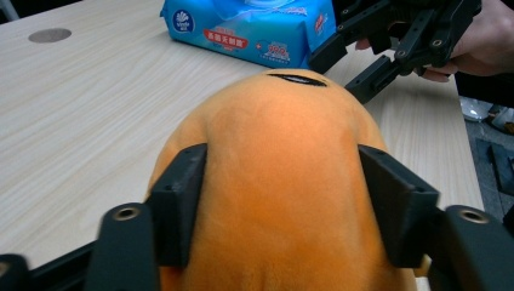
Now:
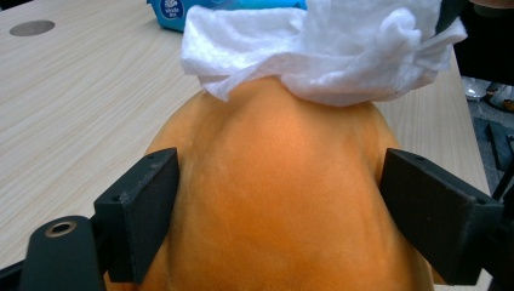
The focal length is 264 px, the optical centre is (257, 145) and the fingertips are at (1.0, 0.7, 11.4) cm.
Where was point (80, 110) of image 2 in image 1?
[92, 115]
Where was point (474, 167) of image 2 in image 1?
[469, 186]
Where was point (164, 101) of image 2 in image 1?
[172, 109]
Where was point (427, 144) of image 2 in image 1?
[424, 161]
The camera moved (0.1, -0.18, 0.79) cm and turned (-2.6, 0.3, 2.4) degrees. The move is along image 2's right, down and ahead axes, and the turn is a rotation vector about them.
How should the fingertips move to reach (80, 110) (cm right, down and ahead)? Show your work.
In image 1: (92, 115)
Lens distortion: small
With the camera's turn undone = (92, 115) rotated by (2.6, -0.3, -2.4) degrees = (88, 110)
Disparity in x = 88 - 80 = 8 px, too small to triangulate
Depth by eye ≈ 23.2 cm
Right of the camera = (x - centre x) × depth / focal length = (80 - 257) × 23.2 / 264 = -15.6 cm
Down from the camera = (y - centre y) × depth / focal length = (110 - 145) × 23.2 / 264 = -3.1 cm
Offset = (right, down, depth) - fingertips = (-15.6, -3.1, 23.2) - (1.0, 0.7, 11.4) = (-16.6, -3.8, 11.8) cm
Between the fingers? no
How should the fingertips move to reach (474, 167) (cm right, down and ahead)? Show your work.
In image 1: (469, 186)
Lens distortion: small
With the camera's turn undone = (469, 186) rotated by (2.6, -0.3, -2.4) degrees = (467, 165)
Disparity in x = 467 - 474 = -7 px, too small to triangulate
Depth by eye ≈ 20.4 cm
Right of the camera ≈ 17.0 cm
Down from the camera ≈ 1.7 cm
Offset = (right, down, depth) - fingertips = (17.0, 1.7, 20.4) - (1.0, 0.7, 11.4) = (16.0, 1.0, 9.0) cm
Between the fingers? no
